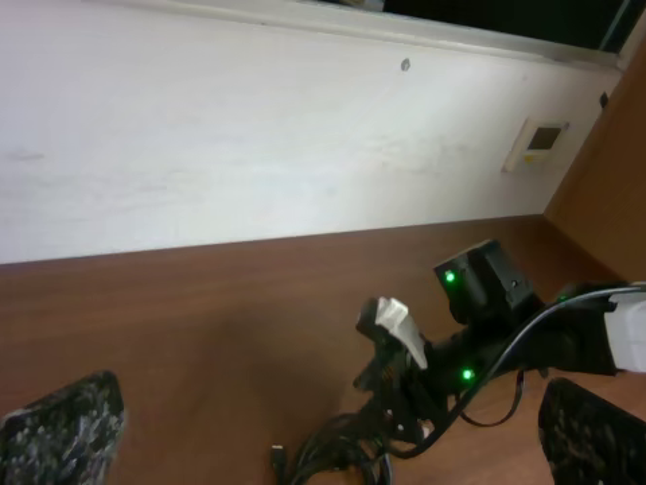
Question: 1000mm — is the spot at <189, 381> closer than that to the camera? True or false?
Answer: True

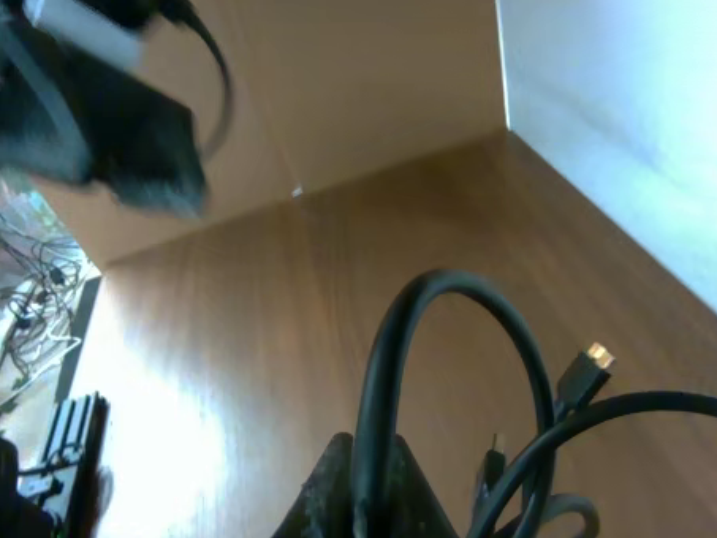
Question: 200mm — is the spot at <342, 505> closer than that to the camera? True or false?
Answer: True

